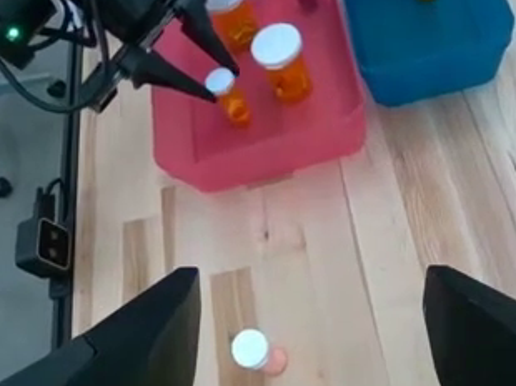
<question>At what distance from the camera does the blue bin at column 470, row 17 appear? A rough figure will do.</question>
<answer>0.51 m</answer>
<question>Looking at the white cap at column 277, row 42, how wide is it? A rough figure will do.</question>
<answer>0.04 m</answer>
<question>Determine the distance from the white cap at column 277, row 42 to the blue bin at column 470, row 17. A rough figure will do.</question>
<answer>0.19 m</answer>
